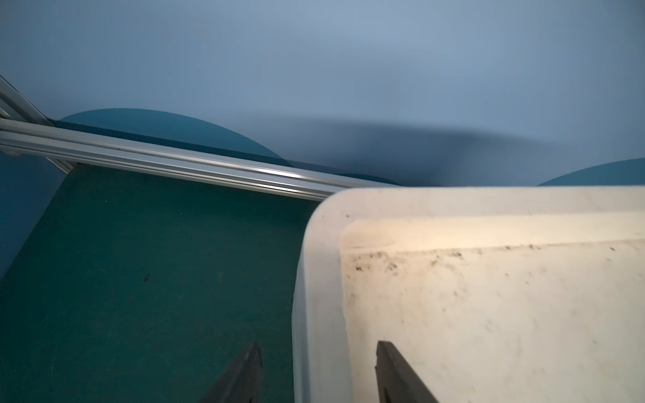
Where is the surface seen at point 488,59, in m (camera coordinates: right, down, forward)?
(0.159, -0.136, 0.210)

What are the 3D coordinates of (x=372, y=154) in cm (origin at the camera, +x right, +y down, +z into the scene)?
(7.8, -8.3, 33.1)

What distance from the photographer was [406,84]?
239 mm

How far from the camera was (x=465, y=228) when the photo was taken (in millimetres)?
119

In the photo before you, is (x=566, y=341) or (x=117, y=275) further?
(x=117, y=275)

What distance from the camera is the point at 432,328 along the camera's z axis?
120 millimetres

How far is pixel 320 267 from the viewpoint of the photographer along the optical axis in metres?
0.095

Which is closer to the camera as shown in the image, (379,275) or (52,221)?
(379,275)

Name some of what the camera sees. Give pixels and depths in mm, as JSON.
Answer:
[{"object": "metal rail", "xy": [175, 167], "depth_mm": 318}]

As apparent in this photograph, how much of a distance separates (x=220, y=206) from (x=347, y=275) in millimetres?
319

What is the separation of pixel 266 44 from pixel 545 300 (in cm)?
28.9

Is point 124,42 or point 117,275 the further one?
point 117,275

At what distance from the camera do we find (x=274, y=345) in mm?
308

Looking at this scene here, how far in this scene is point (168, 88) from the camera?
10.76 inches

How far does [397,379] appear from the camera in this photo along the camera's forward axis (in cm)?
7.0

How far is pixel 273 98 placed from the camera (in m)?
0.271

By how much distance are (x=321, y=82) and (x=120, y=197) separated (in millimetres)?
367

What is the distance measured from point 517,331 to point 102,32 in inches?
16.34
